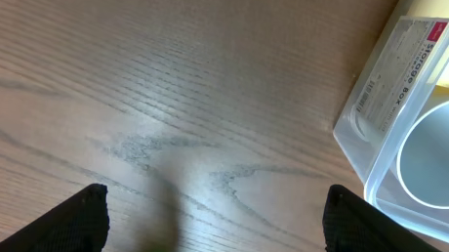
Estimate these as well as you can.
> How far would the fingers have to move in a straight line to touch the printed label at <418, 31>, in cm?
19.2
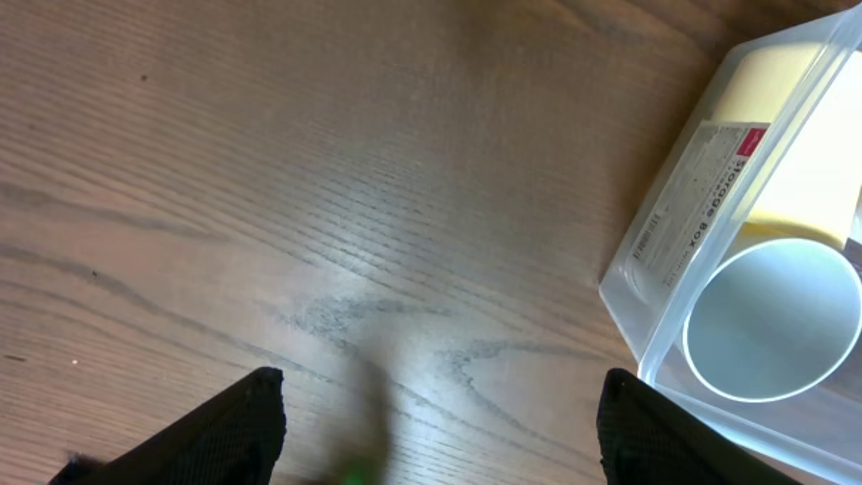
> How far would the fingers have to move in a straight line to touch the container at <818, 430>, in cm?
35.5
